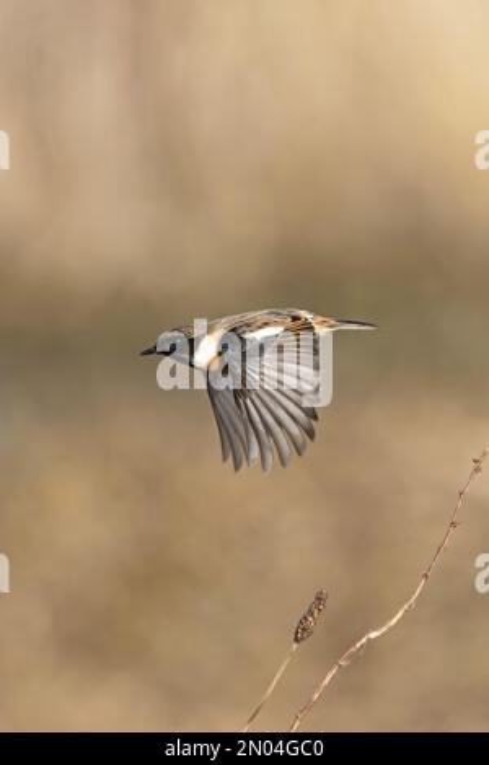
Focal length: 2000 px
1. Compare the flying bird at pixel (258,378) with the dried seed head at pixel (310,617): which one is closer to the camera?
The dried seed head.
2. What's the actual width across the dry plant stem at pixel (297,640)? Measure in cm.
0.2 cm.
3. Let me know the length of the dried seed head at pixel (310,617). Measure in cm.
2.6 cm.
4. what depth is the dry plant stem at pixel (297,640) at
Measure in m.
0.862 m.
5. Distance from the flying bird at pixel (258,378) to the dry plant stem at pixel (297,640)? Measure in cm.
34.7 cm.
